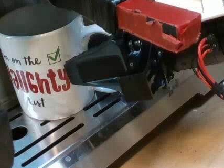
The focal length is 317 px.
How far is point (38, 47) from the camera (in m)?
0.270
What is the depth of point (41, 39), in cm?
26.8
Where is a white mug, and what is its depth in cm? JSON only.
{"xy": [40, 65], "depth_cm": 28.0}
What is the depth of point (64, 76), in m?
0.293
